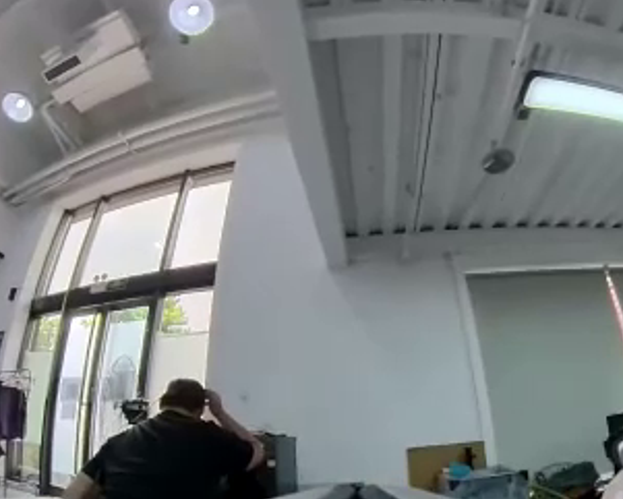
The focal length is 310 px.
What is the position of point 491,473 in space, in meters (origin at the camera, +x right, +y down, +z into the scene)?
(1.199, 1.451, 1.501)

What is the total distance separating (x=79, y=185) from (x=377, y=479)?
634.2 cm

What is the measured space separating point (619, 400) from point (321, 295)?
3.166m

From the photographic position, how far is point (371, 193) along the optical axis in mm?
2696

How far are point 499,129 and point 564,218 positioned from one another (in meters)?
1.591

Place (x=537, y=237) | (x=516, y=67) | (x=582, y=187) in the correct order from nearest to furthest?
(x=516, y=67) → (x=582, y=187) → (x=537, y=237)

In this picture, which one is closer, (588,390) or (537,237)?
(588,390)

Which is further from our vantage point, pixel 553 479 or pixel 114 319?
pixel 114 319

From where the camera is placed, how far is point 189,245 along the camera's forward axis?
420.0cm

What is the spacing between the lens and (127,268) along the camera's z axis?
4233 mm

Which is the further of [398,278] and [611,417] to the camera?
[398,278]

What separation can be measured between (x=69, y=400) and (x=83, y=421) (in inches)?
17.89

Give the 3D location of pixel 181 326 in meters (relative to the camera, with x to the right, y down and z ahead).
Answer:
(-1.535, 0.831, 3.488)

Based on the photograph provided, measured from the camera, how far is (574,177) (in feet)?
7.387

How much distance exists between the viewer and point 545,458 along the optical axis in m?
1.781

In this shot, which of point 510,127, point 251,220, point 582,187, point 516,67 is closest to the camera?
point 516,67

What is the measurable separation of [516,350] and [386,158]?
2042 mm

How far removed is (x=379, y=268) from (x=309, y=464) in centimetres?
192.6

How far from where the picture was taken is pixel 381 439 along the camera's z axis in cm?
212.5

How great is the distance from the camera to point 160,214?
471.3 centimetres

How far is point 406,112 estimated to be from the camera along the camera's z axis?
2.045m

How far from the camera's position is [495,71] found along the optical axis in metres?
1.696

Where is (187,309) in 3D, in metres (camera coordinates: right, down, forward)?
(-1.483, 0.659, 3.601)
